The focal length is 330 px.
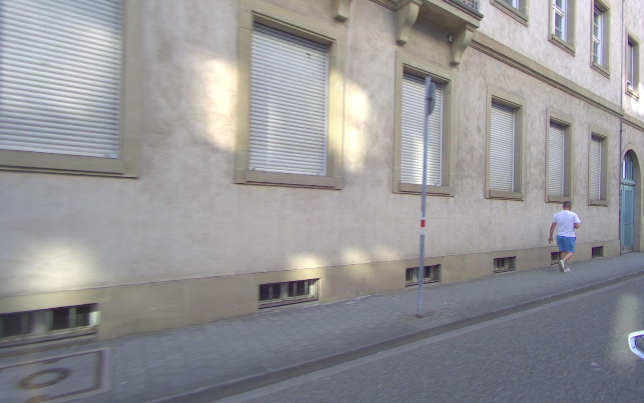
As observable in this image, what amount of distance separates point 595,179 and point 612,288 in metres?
6.18

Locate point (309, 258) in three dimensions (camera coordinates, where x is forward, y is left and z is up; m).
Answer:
(4.92, 0.22, -0.77)

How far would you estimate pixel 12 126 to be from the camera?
327cm

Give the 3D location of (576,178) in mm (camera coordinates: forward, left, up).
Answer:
(10091, -7703, 738)

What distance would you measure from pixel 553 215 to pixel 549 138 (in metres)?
2.55

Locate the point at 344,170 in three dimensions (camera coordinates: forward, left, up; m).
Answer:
(5.26, -0.32, 0.52)

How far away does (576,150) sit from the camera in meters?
10.1

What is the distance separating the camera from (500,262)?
8124 mm

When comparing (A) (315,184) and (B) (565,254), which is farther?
(B) (565,254)

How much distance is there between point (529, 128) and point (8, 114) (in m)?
9.90

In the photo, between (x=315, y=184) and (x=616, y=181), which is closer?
(x=315, y=184)

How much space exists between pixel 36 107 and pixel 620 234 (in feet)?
59.5

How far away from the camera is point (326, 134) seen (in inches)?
206

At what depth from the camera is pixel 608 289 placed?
6716 millimetres

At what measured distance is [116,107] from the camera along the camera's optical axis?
3.60 metres

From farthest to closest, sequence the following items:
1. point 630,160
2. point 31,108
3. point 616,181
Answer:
point 630,160 → point 616,181 → point 31,108

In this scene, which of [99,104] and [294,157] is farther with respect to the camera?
[294,157]

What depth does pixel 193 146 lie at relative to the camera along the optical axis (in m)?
4.02

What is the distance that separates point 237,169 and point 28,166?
205cm

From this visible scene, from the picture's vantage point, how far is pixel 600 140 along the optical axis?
11315 mm

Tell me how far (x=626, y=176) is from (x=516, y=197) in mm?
9512

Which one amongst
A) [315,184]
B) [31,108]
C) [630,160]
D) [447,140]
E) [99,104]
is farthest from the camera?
[630,160]

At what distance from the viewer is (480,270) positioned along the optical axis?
7311 millimetres
